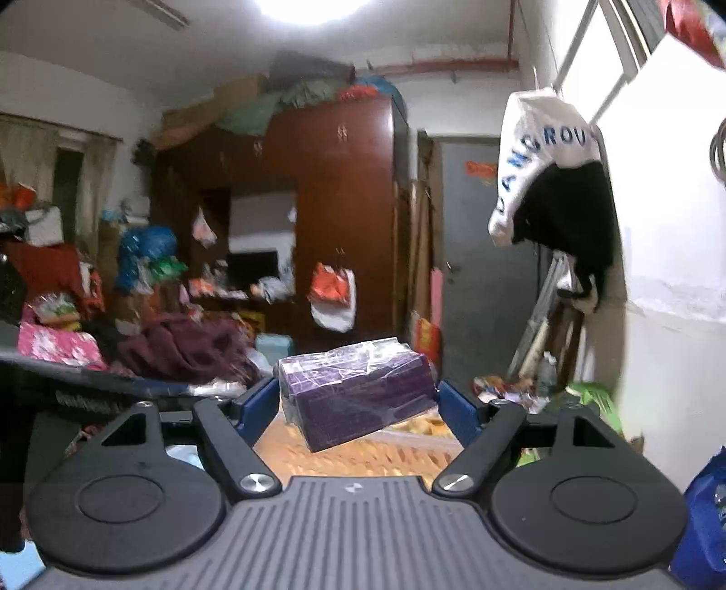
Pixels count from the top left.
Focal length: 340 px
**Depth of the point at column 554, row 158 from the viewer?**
About 99.2 centimeters

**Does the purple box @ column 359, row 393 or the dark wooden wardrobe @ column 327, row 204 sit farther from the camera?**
The dark wooden wardrobe

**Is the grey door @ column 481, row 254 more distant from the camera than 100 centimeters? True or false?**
True

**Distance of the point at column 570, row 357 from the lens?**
About 130.7 centimeters

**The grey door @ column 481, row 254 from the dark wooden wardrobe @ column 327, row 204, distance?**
About 125.5 centimeters

